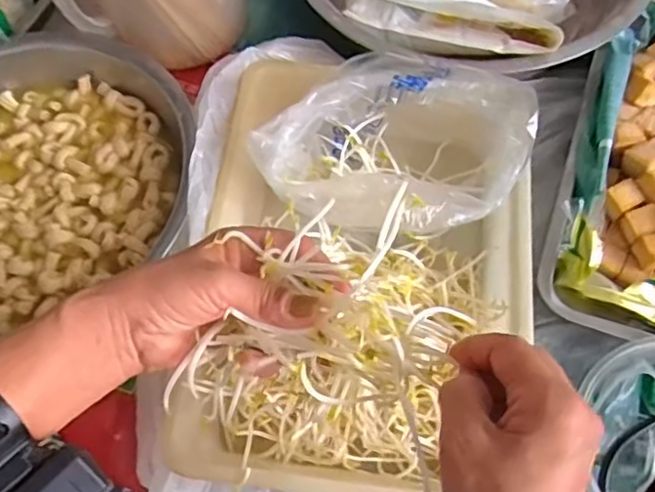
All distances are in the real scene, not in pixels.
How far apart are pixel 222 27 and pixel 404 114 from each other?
245mm

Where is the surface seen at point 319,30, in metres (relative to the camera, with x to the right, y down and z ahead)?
(-0.010, -0.253, 0.707)

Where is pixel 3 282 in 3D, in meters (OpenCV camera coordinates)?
(-0.286, 0.032, 0.530)

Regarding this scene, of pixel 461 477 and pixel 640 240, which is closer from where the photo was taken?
pixel 461 477

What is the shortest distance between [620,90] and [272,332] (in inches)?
16.99

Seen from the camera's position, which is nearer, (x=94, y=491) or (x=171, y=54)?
(x=94, y=491)

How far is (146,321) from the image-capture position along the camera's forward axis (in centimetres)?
32.2

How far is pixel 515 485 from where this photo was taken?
25.8cm

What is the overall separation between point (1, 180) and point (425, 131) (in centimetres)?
41.1

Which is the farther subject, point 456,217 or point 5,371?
point 456,217

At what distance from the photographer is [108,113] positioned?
60.8 cm

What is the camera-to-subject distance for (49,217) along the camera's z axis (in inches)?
21.95

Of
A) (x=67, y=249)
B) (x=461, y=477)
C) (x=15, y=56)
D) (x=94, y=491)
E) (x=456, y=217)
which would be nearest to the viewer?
(x=461, y=477)

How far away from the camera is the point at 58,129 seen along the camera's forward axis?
597mm

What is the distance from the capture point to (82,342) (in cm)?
31.4

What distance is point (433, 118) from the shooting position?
55.0 centimetres

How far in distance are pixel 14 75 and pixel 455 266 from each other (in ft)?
1.61

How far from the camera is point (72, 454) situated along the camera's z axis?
11.78 inches

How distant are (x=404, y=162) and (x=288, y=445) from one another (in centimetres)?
29.0

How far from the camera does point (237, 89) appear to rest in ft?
1.85

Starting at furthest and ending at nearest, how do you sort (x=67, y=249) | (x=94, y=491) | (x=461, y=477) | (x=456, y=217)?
(x=67, y=249) → (x=456, y=217) → (x=94, y=491) → (x=461, y=477)

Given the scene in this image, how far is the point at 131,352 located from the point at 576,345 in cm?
39.2

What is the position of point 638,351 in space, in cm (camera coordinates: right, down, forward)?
(23.6, 8.0, 45.5)
